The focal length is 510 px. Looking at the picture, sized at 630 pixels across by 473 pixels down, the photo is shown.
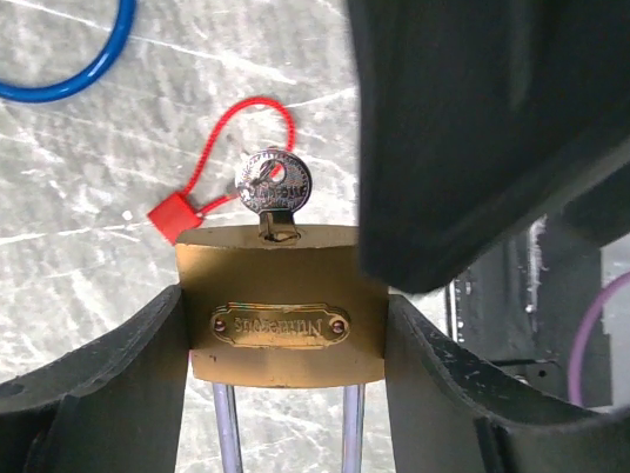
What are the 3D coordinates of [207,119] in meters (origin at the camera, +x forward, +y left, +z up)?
(0.405, 0.086, 0.093)

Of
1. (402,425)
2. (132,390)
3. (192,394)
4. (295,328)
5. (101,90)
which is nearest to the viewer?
(132,390)

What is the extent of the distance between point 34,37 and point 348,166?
10.54 inches

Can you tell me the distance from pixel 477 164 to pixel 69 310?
447 mm

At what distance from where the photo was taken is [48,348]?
445 millimetres

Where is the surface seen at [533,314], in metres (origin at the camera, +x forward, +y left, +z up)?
(0.420, -0.181, -0.065)

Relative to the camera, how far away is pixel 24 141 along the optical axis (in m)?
0.41

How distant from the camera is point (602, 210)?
0.403ft

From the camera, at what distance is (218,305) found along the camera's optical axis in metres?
0.14

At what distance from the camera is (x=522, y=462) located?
0.05 metres

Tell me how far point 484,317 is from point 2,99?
0.43m

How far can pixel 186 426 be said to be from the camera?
1.488 feet

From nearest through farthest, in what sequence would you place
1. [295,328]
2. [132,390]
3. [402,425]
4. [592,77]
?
[592,77], [132,390], [402,425], [295,328]

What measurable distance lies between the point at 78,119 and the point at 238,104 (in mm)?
131

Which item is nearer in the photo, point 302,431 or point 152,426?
point 152,426

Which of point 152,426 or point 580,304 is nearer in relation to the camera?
point 152,426

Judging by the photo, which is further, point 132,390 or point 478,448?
point 132,390

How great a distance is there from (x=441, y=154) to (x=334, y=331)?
3.15 inches

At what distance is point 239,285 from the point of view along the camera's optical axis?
0.440 ft

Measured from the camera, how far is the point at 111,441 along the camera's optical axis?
78mm

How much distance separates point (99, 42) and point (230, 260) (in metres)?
0.34

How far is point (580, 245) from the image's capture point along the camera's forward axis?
407 mm

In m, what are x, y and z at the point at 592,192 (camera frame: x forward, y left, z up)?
(0.124, -0.068, 0.011)
